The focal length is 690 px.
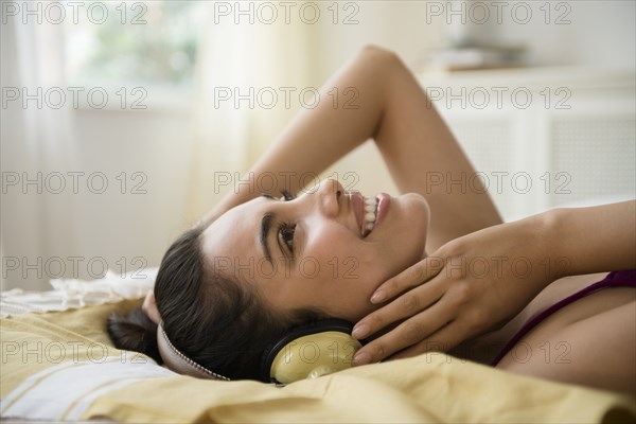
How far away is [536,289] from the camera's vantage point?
3.53 ft

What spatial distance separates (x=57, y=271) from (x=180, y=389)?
207 cm

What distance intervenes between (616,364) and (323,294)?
1.45 feet

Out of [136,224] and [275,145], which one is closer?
[275,145]

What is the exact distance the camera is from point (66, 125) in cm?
270

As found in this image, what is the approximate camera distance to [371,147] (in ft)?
14.0

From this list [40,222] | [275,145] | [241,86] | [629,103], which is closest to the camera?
[275,145]

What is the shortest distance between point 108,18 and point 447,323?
9.52 feet

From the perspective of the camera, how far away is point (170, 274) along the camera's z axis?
1.18 meters

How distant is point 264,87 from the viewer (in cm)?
387

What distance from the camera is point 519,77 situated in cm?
335

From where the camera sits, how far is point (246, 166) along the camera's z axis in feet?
12.4

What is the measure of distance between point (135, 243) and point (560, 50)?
98.1 inches

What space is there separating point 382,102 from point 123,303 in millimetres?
795

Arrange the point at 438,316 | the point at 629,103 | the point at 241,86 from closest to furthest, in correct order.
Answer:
the point at 438,316, the point at 629,103, the point at 241,86

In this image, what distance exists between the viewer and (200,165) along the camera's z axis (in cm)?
363

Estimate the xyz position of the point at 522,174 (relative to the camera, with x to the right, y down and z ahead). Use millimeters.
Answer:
(1009, -186, 3395)

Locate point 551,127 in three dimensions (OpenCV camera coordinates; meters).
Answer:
(1.13, -0.41, 3.33)

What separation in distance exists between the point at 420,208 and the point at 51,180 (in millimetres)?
1855

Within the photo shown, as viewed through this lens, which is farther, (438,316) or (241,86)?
(241,86)

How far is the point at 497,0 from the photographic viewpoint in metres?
3.92

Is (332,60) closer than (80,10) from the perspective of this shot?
No

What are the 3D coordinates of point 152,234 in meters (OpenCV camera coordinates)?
(-0.84, 0.12, 3.47)
